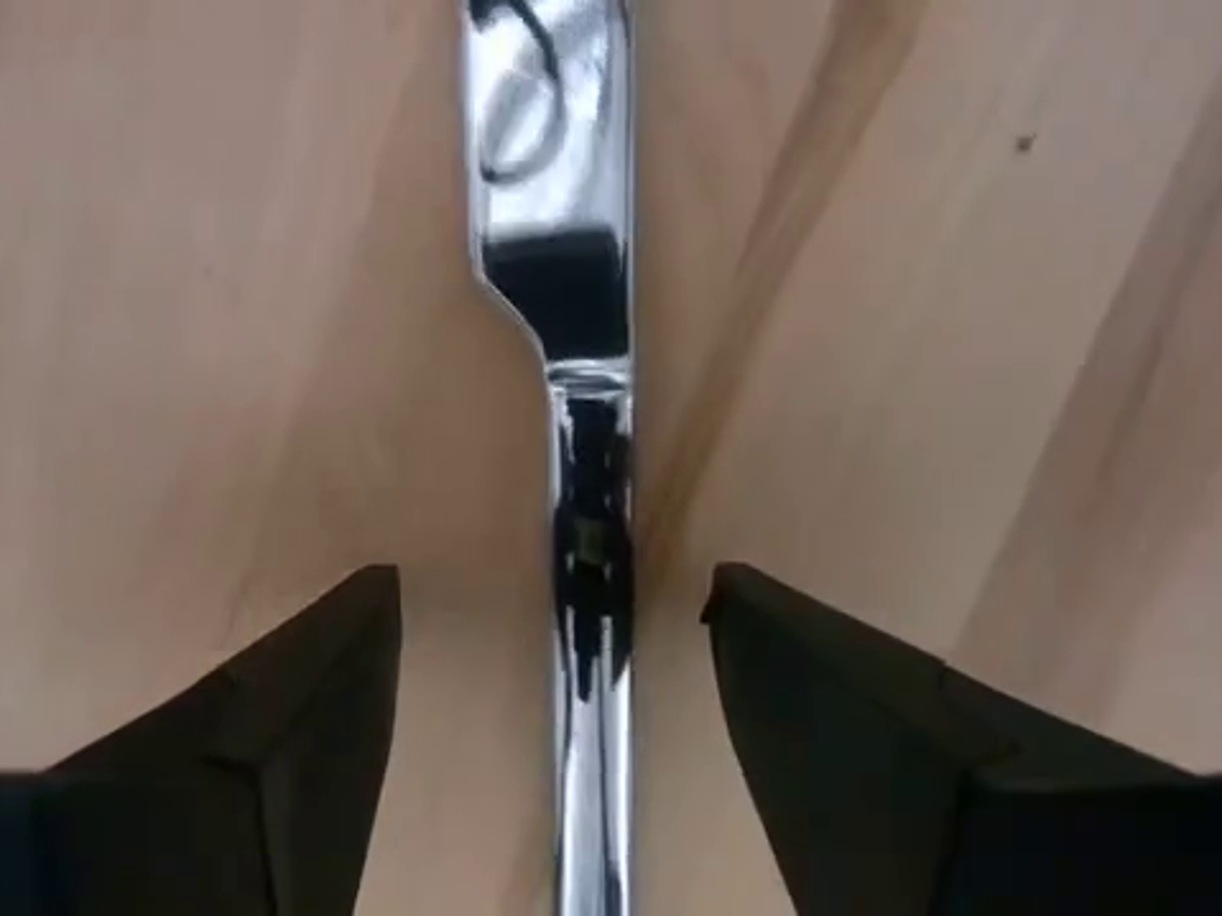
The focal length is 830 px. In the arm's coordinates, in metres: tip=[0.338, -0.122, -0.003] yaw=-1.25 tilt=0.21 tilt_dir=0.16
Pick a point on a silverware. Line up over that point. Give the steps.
Silverware: pixel (547, 44)
Spot straight below the gripper: (565, 609)
Gap right in the picture ≈ -0.003 m
Gap up in the picture ≈ 0.071 m
Picture right, in the arm's axes = (cos(yaw), sin(yaw)) = (cos(-1.25), sin(-1.25)) = (0.315, -0.949)
Picture up, in the arm's axes = (-sin(yaw), cos(yaw)) = (0.949, 0.315)
Move = gap right · picture right + gap up · picture up = -0.003 · (0.315, -0.949) + 0.071 · (0.949, 0.315) = (0.066, 0.025) m
New position = tip + move = (0.338, -0.122) + (0.066, 0.025) = (0.404, -0.097) m
Length of the move = √(0.066² + 0.025²) = 0.071 m
Lined up to begin with (within 0.02 m)? 0.071 ≥ 0.02, so no
